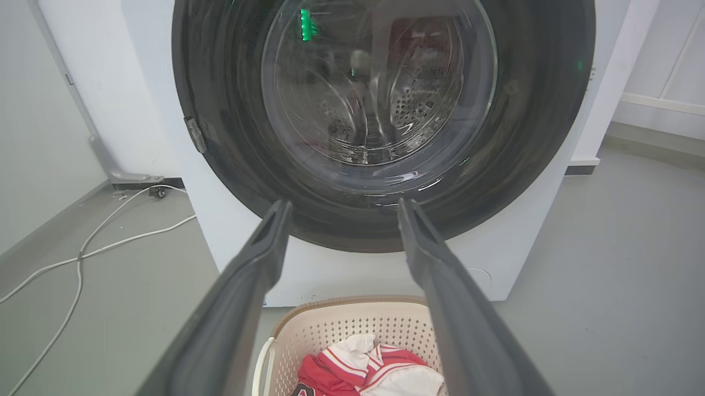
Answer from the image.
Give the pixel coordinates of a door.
[380, 110]
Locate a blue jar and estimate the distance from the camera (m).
No blue jar in view, so I can't say.
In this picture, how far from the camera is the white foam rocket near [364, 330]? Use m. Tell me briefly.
I don't see a white foam rocket.
